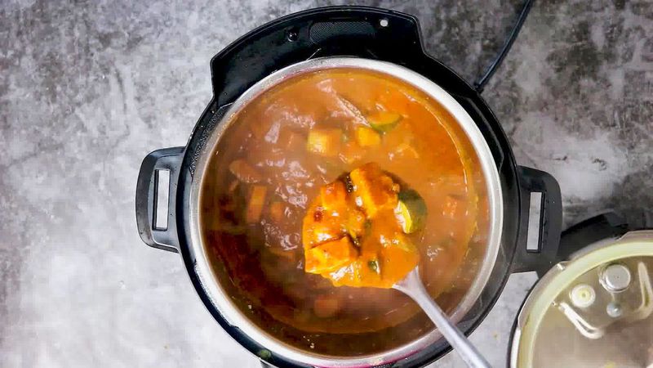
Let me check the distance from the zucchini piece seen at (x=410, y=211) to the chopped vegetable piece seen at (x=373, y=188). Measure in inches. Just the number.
1.2

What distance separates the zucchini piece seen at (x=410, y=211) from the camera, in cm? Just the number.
60.1

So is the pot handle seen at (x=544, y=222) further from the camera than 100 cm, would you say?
no

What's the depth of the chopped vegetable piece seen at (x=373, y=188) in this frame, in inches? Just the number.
23.4

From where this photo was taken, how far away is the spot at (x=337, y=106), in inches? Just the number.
24.3

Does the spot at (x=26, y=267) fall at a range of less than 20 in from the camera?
no

